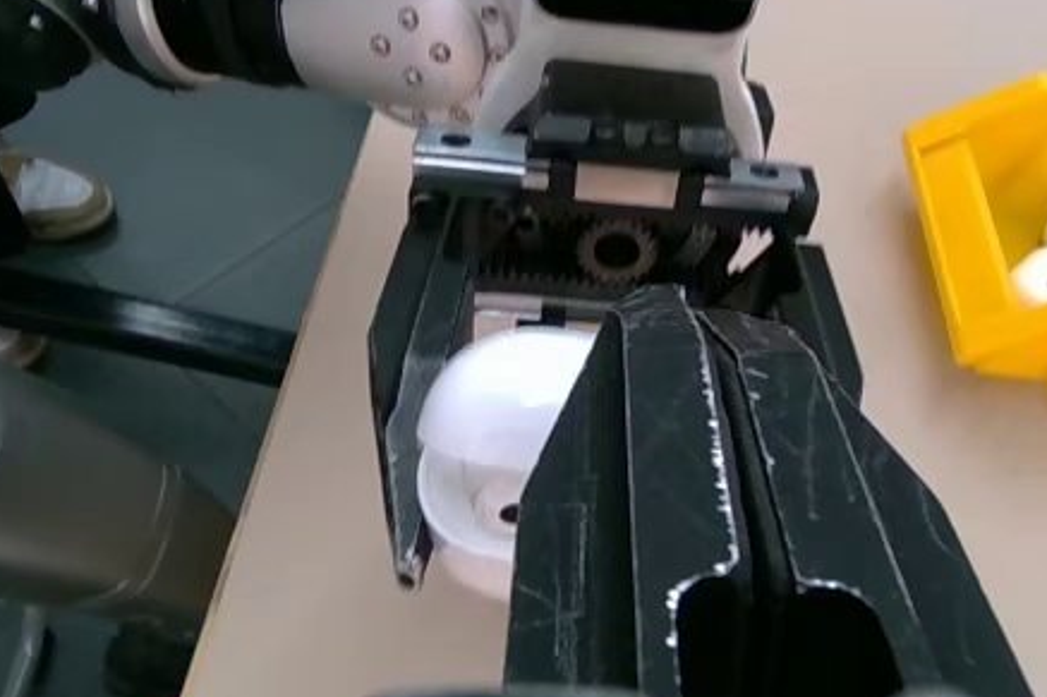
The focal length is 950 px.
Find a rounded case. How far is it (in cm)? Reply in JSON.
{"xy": [477, 415], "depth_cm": 13.0}
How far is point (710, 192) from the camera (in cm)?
17.0
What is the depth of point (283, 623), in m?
0.265
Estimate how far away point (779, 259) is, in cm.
17.8
